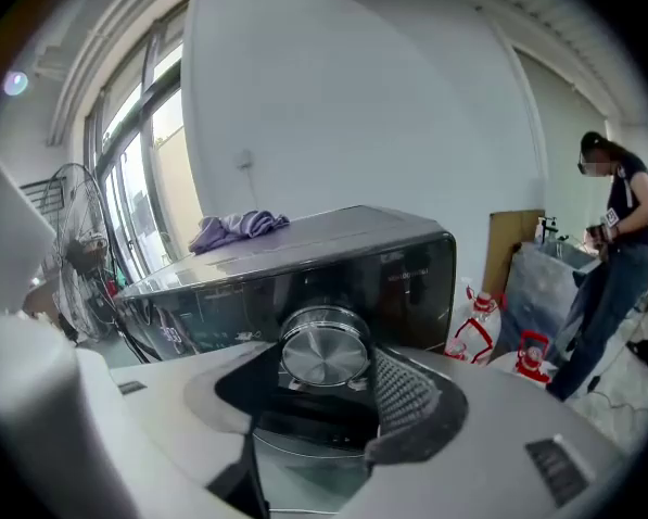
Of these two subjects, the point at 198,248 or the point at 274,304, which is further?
the point at 198,248

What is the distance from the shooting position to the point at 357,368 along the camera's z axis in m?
0.10

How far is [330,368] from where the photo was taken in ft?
0.33

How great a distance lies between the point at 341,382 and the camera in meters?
0.10

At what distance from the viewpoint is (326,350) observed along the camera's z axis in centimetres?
9.8

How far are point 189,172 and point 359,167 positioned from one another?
53.47 inches

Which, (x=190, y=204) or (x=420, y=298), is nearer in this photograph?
(x=420, y=298)

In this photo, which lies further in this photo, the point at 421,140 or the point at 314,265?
the point at 421,140

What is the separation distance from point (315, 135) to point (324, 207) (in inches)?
14.20

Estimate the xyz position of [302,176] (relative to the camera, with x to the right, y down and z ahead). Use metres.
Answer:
(-0.107, -0.407, 0.750)

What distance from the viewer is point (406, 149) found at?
654mm

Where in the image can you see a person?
(613, 265)

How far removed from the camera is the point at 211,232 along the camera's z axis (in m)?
0.40

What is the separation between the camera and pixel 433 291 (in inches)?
4.03

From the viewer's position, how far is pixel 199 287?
10.9 cm

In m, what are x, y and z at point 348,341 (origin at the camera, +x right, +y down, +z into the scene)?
(0.016, 0.052, 0.097)

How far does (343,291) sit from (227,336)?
0.11 meters

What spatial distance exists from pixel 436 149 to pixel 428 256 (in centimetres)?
91.4
